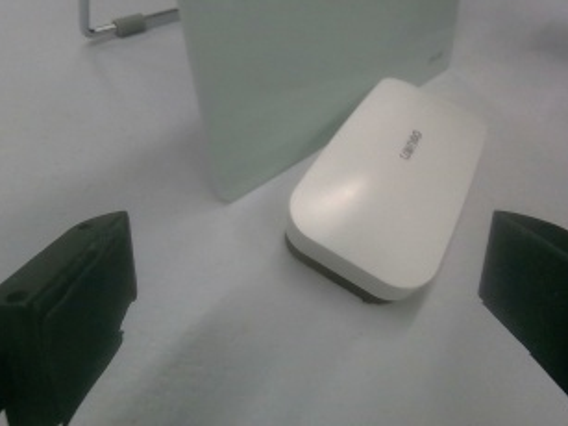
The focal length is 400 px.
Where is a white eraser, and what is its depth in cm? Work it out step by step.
Location: (391, 184)
Endpoints: (326, 148), (455, 224)
Size in the image = √((455 − 326)² + (224 − 148)²) = 150 px
Real size ≈ 6.2 cm
Distance = focal length × real size ÷ size in the image = 400 × 6.2 ÷ 150 = 16.5 cm
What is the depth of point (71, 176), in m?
0.18
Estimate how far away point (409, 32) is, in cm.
23.8
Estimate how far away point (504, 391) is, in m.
0.15
